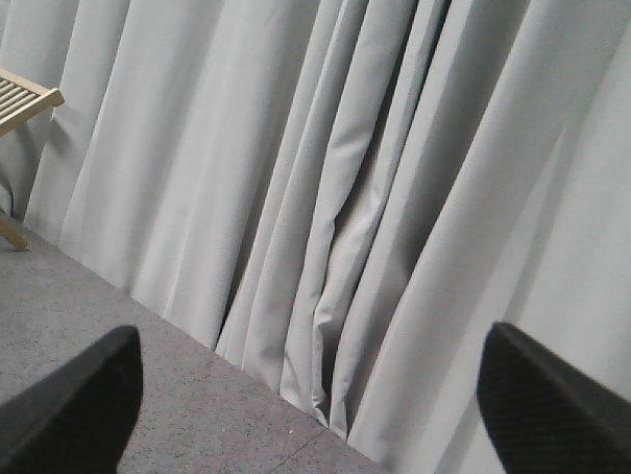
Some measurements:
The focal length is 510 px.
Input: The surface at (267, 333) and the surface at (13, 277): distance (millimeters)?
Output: 398 millimeters
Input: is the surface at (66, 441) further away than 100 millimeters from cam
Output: No
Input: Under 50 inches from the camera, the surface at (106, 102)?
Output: Yes
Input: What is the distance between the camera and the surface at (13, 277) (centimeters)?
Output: 77.0 centimeters
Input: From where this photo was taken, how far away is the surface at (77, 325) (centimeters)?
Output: 70.2 centimeters
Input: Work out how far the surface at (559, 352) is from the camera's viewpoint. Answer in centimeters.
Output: 53.8 centimeters
